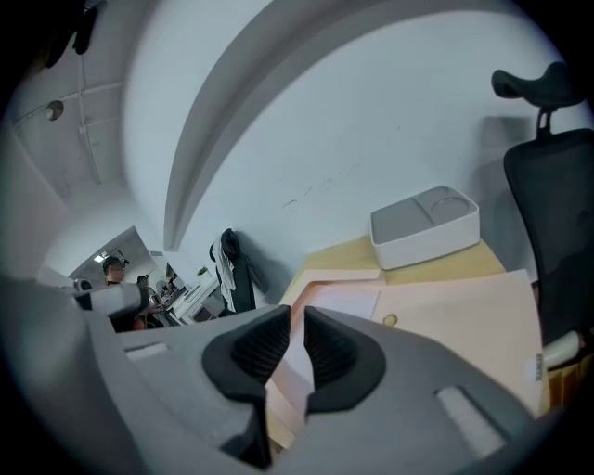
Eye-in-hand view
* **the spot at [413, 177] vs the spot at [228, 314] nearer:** The spot at [413, 177].
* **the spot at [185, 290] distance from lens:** 103.5 inches.
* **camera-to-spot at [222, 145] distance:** 22.2 inches.
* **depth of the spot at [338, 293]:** 14.3 inches.
